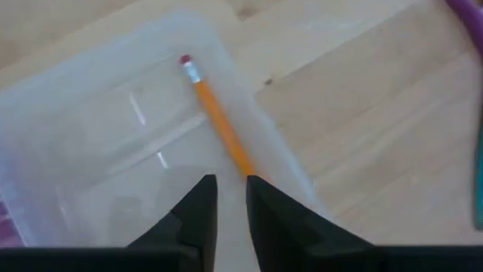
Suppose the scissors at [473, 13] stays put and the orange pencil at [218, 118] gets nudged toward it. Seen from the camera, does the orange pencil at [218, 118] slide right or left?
right
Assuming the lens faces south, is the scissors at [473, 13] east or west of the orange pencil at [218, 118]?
west
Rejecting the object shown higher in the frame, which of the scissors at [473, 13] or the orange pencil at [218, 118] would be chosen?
the orange pencil
